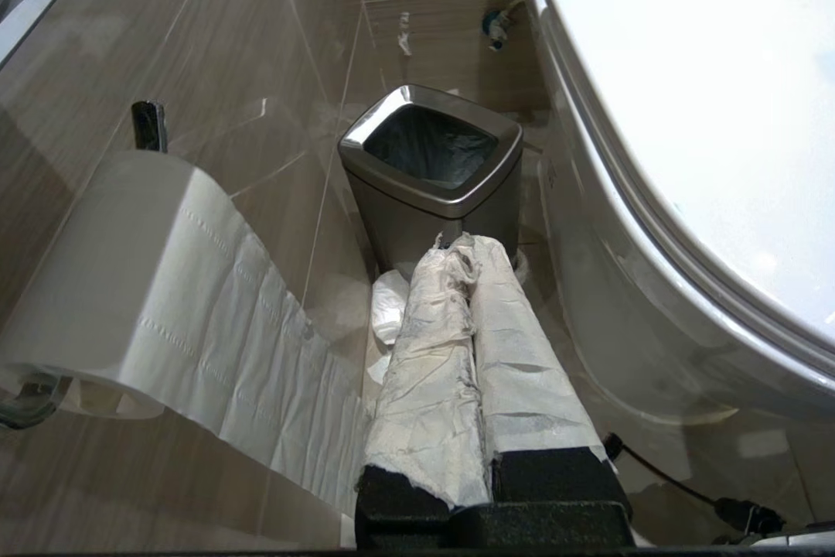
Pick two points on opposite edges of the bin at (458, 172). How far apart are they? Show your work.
Actual span: about 23.8 cm
Opposite edges: (352, 191), (520, 162)
Span in pixels = sqrt((520 - 352)^2 + (191 - 162)^2) = 170 px
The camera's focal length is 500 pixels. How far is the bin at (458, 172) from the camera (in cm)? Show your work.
Depth = focal length * actual span / span in pixels = 500 * 23.8 / 170 = 70.0 cm
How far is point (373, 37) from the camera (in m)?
1.00
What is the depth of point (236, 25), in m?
0.43
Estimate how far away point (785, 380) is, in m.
0.34
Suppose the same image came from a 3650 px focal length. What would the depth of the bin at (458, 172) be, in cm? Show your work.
Depth = focal length * actual span / span in pixels = 3650 * 23.8 / 170 = 511.0 cm
